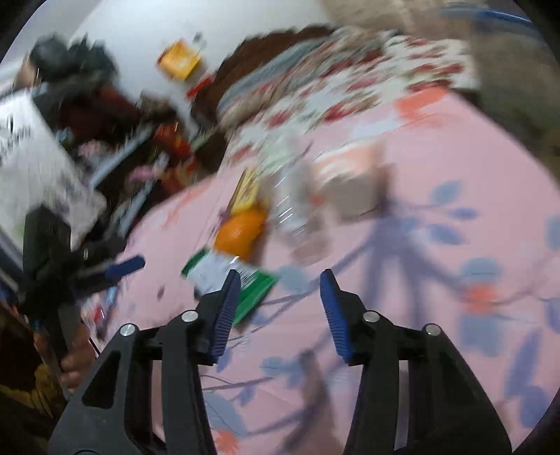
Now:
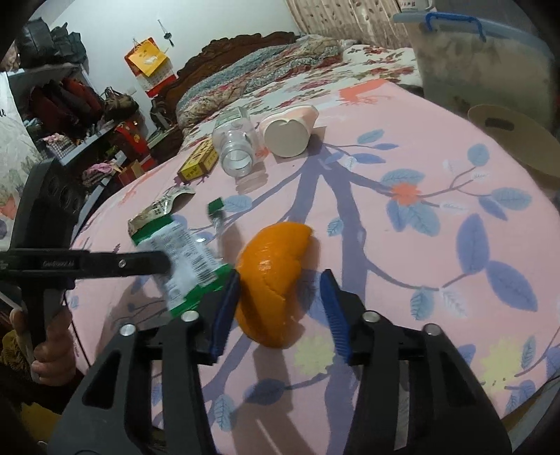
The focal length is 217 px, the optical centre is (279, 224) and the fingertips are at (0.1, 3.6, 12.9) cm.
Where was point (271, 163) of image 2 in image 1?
[333, 220]
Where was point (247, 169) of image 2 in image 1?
[305, 228]
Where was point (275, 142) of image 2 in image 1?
[339, 201]
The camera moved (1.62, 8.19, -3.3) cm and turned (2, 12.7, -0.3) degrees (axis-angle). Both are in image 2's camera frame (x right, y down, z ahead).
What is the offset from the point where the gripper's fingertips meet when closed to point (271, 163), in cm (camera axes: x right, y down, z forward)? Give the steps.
Same point in image 1: (333, 220)
Lens distortion: small
Corrected for the turn = (333, 220) rotated by (-2, -12.7, 0.3) degrees = (284, 228)
Parallax in y = 228 - 163 = 65 px
Pixels from centre = 228 - 224 = 4 px
Depth = (focal length * move down - pixels from centre * move ahead) / parallax = (217 * 8.19 - 4 * (-3.3)) / 65 = (1777.23 - (-13.2)) / 65 = 1790.43 / 65 = 27.5 cm
Right of the camera ~ -1.1 cm
Down from the camera ~ -8.1 cm
Offset = (right, down, depth) - fingertips = (-1.1, -8.1, 27.5) - (0.1, 3.6, 12.9) = (-1.2, -11.7, 14.6) cm
Between the fingers? no
